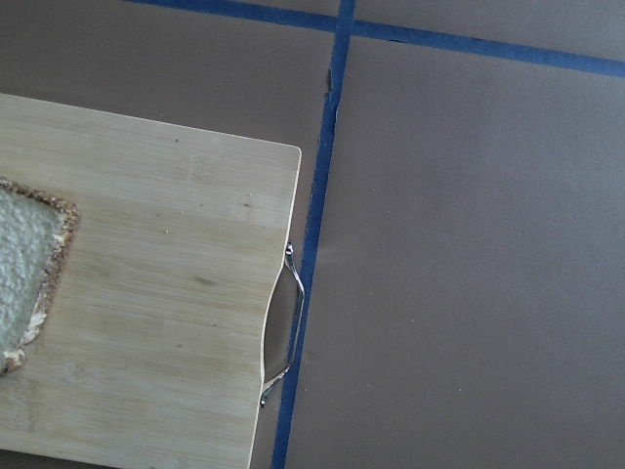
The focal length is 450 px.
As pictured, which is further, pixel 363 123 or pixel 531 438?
pixel 531 438

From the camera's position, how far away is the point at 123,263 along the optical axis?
0.302 meters

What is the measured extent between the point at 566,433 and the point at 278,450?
21.3cm

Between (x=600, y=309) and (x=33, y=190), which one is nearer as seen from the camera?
(x=33, y=190)

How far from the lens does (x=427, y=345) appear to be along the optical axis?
1.064 ft

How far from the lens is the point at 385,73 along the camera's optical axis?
306mm

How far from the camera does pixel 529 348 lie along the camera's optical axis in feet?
1.070

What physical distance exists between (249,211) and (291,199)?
1.15 inches

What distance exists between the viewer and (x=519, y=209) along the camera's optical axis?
0.317 m

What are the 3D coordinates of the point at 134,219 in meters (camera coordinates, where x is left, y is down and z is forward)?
(0.119, -0.009, 0.300)

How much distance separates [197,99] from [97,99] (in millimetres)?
67

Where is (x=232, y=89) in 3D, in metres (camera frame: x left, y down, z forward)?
(0.054, -0.097, 0.304)

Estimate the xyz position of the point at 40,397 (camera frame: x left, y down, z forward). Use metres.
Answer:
(0.187, 0.112, 0.308)

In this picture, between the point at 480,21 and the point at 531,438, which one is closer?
the point at 480,21

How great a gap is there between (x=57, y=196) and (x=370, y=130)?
214 millimetres

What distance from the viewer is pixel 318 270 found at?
0.317 metres

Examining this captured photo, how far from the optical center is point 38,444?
311 mm

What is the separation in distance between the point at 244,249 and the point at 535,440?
0.255 m

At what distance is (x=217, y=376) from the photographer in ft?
1.013

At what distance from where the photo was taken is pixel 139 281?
30.3 centimetres

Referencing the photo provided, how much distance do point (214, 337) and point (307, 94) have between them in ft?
0.579
